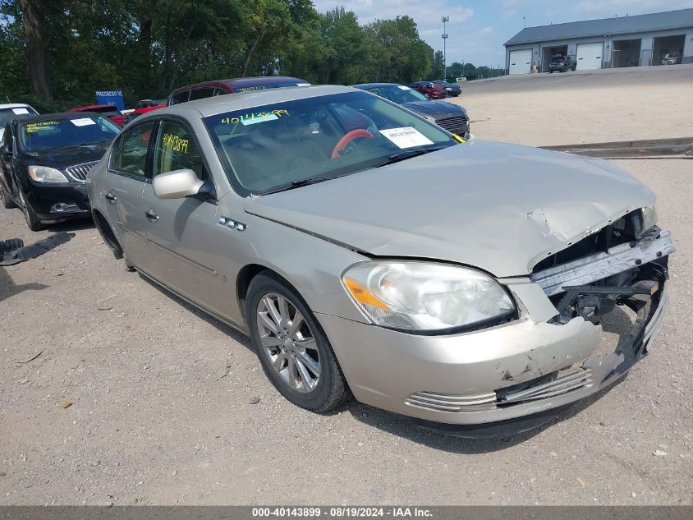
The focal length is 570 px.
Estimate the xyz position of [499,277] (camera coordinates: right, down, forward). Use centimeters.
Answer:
(63, 7, 234)

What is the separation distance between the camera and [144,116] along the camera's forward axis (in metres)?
4.52

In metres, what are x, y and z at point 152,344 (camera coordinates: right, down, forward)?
(-1.41, 0.62, 4.12)

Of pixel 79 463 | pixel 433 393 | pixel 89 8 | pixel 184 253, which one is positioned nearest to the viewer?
pixel 433 393

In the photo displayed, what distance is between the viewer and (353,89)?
4359 mm

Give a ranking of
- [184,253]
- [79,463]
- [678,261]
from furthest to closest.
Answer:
[678,261]
[184,253]
[79,463]

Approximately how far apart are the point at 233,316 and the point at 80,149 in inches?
235

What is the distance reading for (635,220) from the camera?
2876mm

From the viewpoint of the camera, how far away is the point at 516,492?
2354 millimetres

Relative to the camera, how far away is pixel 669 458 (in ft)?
7.99

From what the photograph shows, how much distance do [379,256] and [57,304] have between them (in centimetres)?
384

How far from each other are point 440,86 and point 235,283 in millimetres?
35141

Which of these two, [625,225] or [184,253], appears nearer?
[625,225]

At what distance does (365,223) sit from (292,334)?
28.9 inches

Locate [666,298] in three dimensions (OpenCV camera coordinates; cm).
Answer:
(163, 20, 289)

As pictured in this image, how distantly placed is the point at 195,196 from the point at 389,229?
1456 mm

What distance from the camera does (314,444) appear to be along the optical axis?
2807 mm

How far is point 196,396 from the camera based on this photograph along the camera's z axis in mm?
3372

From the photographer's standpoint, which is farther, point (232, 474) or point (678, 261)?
point (678, 261)

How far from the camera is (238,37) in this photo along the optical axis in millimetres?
37275

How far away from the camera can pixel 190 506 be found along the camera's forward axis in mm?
2494

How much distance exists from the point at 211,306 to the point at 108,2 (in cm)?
2591
